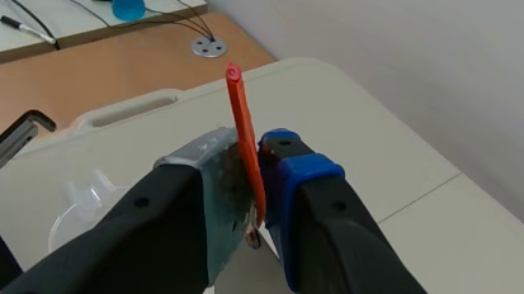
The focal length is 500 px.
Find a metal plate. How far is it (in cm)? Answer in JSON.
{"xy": [209, 50], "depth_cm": 104.3}
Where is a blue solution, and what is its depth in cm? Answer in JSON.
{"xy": [127, 3], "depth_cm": 105.6}
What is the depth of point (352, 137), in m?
0.59
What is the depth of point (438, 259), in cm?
48.4
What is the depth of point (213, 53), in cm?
103.4
